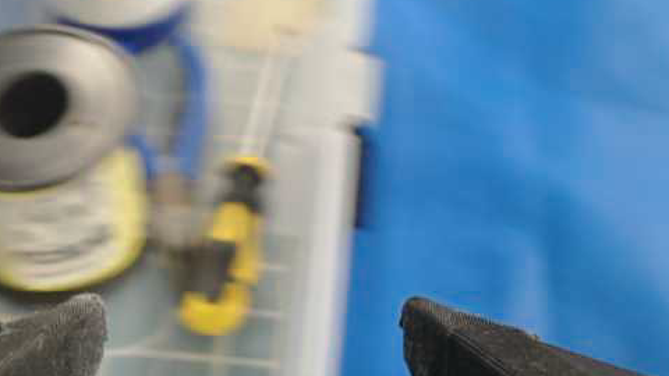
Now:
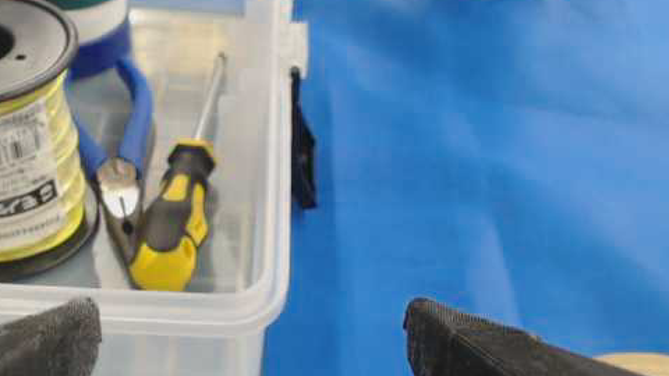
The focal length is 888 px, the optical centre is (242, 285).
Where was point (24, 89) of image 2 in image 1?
[80, 170]
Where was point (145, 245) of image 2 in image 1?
[191, 294]
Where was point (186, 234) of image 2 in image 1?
[231, 280]
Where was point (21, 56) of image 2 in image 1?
[79, 122]
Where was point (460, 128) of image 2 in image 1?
[521, 133]
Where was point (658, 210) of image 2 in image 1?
out of view
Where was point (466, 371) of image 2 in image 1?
on the gripper
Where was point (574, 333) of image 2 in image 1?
out of view
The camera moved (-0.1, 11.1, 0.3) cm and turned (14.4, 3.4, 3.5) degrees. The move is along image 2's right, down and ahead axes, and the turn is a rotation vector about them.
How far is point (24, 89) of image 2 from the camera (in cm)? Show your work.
Same point in image 1: (80, 170)
Lens distortion: small
Without the rotation = (80, 170) rotated by (-14.4, -3.4, -3.5) degrees = (25, 406)
Shift in y = 406 - 89 = 317 px
Pixels from centre = 406 - 285 = 121 px
Depth = (focal length * move down - pixels from centre * move ahead) / shift = (888 * 11.1 - 121 * 0.3) / 317 = (9856.8 - 36.3) / 317 = 9820.5 / 317 = 31.0 cm
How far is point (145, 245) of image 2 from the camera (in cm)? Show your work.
Same point in image 1: (191, 294)
Lens distortion: small
Without the rotation = (191, 294) rotated by (-14.4, -3.4, -3.5) degrees = (143, 528)
Shift in y = 528 - 245 = 283 px
Pixels from centre = 528 - 285 = 243 px
Depth = (focal length * move down - pixels from centre * move ahead) / shift = (888 * 11.1 - 243 * 0.3) / 283 = (9856.8 - 72.9) / 283 = 9783.9 / 283 = 34.6 cm
